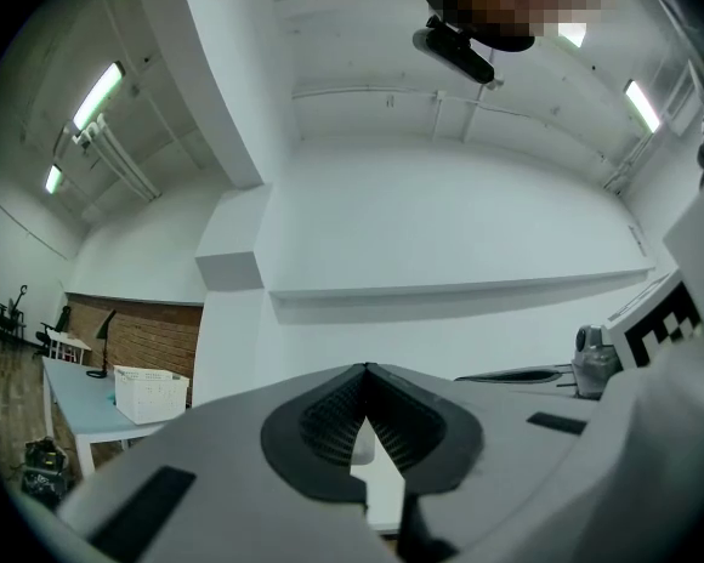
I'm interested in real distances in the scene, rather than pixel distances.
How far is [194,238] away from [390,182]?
1.515 metres

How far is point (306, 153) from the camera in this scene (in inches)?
53.91

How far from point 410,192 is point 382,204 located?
0.756ft

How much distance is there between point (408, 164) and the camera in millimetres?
1234

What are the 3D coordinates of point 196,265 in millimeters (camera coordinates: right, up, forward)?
(-1075, 108, 1057)

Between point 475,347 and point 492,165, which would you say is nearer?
point 475,347

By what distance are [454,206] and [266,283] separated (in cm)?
121.0

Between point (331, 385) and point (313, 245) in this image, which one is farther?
point (313, 245)

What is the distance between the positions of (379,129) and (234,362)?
2.069m

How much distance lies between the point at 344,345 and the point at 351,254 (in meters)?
0.474

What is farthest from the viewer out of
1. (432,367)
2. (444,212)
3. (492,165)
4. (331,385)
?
(492,165)

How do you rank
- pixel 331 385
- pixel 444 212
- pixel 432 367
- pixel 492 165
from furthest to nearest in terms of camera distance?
1. pixel 492 165
2. pixel 444 212
3. pixel 432 367
4. pixel 331 385

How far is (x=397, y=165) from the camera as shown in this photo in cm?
122.9

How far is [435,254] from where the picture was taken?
914mm

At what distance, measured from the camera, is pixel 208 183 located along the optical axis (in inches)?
56.43

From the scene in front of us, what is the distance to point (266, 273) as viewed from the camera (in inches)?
35.18

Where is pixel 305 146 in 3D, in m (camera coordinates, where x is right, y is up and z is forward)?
(-0.437, 1.231, 1.425)

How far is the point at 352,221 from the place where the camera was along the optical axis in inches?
40.69

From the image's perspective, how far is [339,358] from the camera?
896mm

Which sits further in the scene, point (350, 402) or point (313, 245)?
point (313, 245)

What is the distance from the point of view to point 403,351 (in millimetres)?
887

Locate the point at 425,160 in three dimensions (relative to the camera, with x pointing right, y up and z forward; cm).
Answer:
(58.4, 97.5, 125.0)

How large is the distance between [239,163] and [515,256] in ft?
5.534
